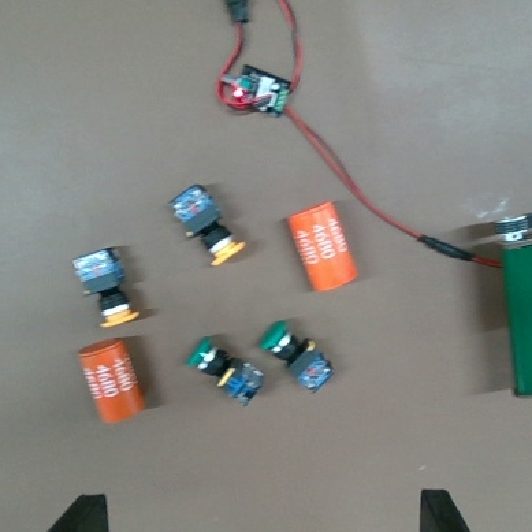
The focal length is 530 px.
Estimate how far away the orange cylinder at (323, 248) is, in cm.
51.7
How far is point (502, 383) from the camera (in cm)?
59.6
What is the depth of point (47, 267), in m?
0.56
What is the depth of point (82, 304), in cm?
56.8
